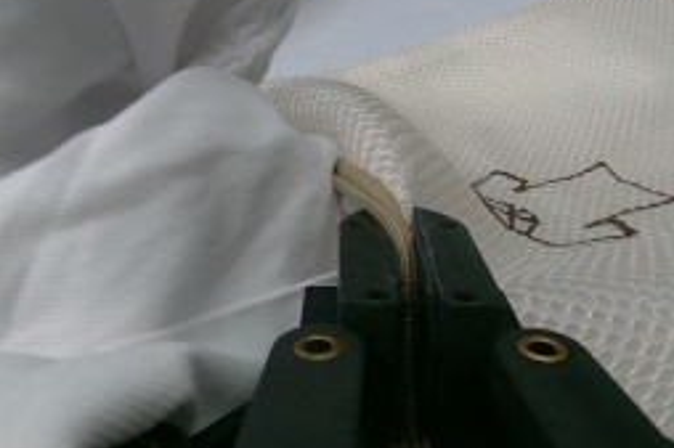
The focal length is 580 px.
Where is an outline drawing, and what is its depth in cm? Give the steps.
Pixel: (566, 202)
Edge pixels: (494, 211), (671, 194)
Apparent span = √((671 − 494)² + (211 − 194)²) = 178 px
Physical span ≈ 6.8 cm
Depth = focal length × physical span / apparent span = 580 × 6.8 / 178 = 22.2 cm
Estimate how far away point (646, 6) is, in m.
0.29
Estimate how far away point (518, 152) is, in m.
0.25
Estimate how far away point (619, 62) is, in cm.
27.3
